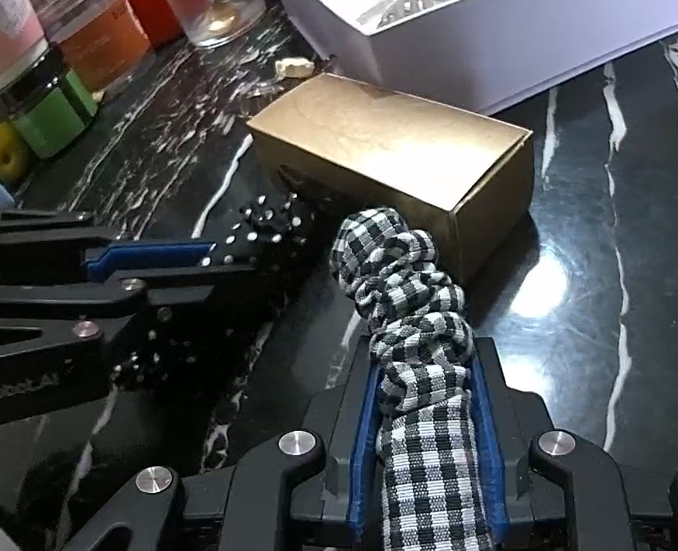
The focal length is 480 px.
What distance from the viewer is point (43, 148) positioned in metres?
0.338

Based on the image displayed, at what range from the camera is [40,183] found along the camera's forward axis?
33.4cm

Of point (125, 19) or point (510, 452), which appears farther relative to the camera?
point (125, 19)

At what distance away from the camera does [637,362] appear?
116 millimetres

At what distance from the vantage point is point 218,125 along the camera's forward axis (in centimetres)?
27.2

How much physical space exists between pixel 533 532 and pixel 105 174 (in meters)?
0.314

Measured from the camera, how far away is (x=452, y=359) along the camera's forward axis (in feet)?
0.329

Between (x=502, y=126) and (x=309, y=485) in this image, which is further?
(x=502, y=126)

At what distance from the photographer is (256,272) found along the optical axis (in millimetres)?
158

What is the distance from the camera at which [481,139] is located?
0.134 metres

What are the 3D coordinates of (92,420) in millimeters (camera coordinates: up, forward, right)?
(-62, 177, -106)

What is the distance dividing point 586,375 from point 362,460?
0.077 metres

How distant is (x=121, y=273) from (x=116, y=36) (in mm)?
315

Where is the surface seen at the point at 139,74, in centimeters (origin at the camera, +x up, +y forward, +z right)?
(17.3, 37.7, -18.8)

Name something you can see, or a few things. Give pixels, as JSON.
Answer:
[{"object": "black-and-white checked tie", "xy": [424, 394]}]

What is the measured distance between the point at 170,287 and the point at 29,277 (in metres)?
0.060

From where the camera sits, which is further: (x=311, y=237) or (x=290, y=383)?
(x=311, y=237)

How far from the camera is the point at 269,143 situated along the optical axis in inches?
6.90
